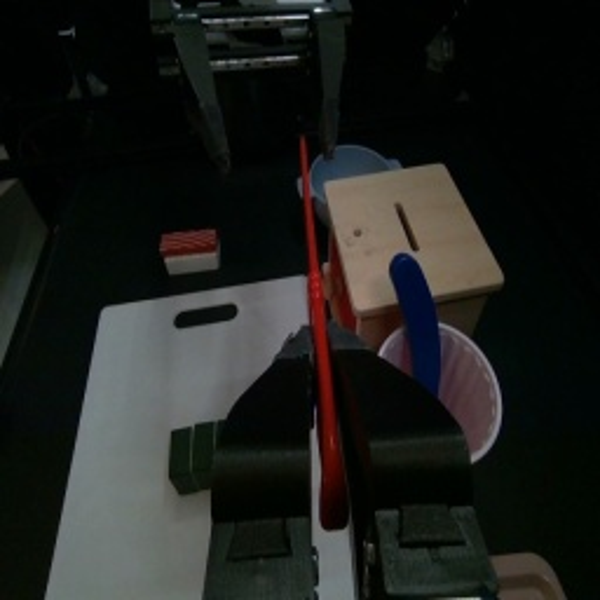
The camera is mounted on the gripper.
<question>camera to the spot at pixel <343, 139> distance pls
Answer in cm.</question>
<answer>65.0cm.</answer>
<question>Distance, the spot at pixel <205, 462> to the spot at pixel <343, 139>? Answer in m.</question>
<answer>0.483m.</answer>
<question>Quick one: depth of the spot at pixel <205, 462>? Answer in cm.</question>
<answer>33.0cm.</answer>
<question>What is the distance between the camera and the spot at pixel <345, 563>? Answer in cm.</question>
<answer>31.7cm.</answer>
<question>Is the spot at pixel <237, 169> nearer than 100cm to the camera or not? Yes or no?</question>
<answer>Yes.</answer>
